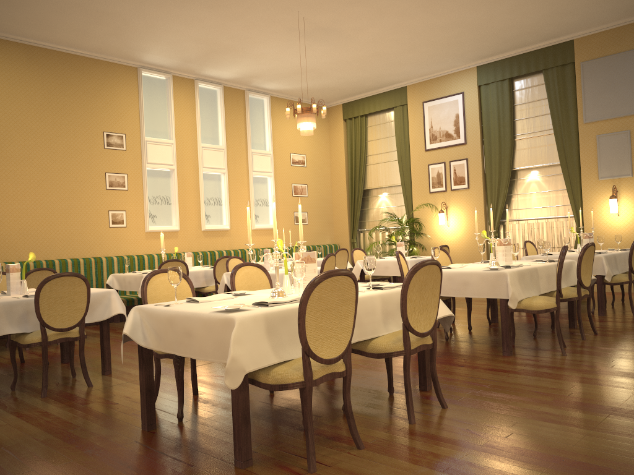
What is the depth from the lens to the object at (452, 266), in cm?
564.1
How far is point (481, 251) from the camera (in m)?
6.185
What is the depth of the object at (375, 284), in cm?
394.5
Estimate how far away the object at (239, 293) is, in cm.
375.4
